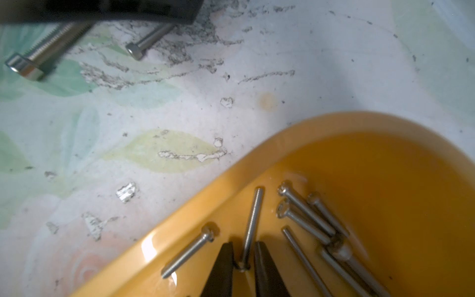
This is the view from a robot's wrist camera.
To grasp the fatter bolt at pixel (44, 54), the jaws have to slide left.
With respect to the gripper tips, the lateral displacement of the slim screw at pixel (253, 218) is 0.007 m to the right.
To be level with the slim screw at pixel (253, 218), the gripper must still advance 0.009 m.
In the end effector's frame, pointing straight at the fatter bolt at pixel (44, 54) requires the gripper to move up.
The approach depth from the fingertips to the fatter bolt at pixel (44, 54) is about 0.048 m.
